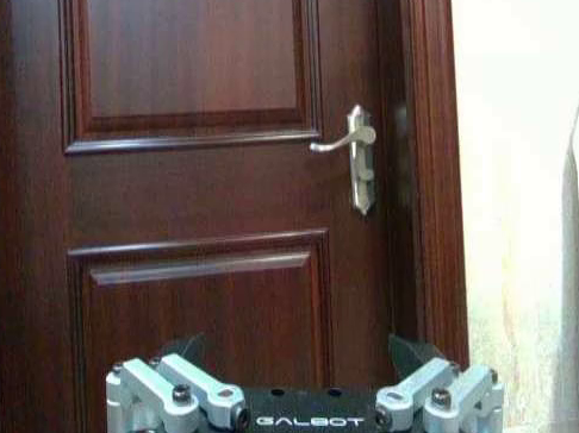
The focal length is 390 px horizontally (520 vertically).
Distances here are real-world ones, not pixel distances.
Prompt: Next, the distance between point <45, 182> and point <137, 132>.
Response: Around 161 mm.

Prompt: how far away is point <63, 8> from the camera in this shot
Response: It's 640 mm away.

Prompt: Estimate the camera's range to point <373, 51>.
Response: I'd say 719 mm.

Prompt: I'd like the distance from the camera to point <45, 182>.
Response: Maybe 632 mm.

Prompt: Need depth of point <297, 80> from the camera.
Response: Depth: 701 mm.

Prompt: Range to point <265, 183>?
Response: Approximately 689 mm.

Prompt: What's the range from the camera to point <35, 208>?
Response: Close to 629 mm.

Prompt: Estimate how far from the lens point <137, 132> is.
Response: About 658 mm from the camera.

